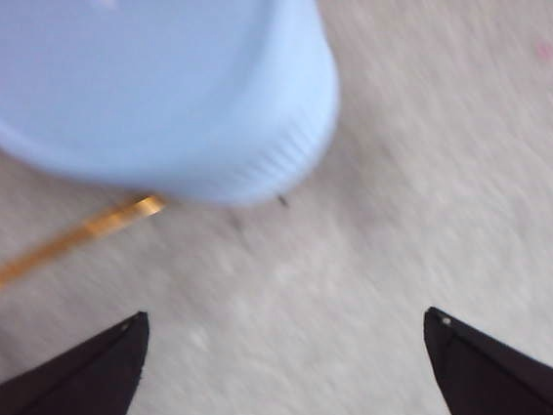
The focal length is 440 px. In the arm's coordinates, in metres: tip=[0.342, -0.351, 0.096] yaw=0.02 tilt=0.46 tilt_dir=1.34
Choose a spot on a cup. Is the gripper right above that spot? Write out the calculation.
Cup: pixel (153, 87)
Where the gripper would land: (267, 306)
Gap right in the picture: about -0.031 m
Gap up in the picture: about 0.049 m
Picture right, in the arm's axes = (cos(yaw), sin(yaw)) = (cos(0.02), sin(0.02)) = (1.000, 0.020)
Picture up, in the arm's axes = (-sin(yaw), cos(yaw)) = (-0.020, 1.000)
Move = gap right * picture right + gap up * picture up = -0.031 * (1.000, 0.020) + 0.049 * (-0.020, 1.000) = (-0.032, 0.048) m
Target = tip + move = (0.342, -0.351) + (-0.032, 0.048) = (0.310, -0.303) m
Length of the move = sqrt((-0.032)^2 + 0.048^2) = 0.058 m
Lined up (within 0.02 m)? 0.058 >= 0.02, so no
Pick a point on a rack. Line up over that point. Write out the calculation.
Rack: pixel (65, 243)
Where the gripper would land: (267, 306)
Gap right in the picture: about -0.091 m
Gap up in the picture: about 0.030 m
Picture right, in the arm's axes = (cos(yaw), sin(yaw)) = (cos(0.02), sin(0.02)) = (1.000, 0.020)
Picture up, in the arm's axes = (-sin(yaw), cos(yaw)) = (-0.020, 1.000)
Move = gap right * picture right + gap up * picture up = -0.091 * (1.000, 0.020) + 0.030 * (-0.020, 1.000) = (-0.092, 0.028) m
Target = tip + move = (0.342, -0.351) + (-0.092, 0.028) = (0.250, -0.323) m
Length of the move = sqrt((-0.092)^2 + 0.028^2) = 0.096 m
Already lined up (within 0.02 m)? 0.096 >= 0.02, so no
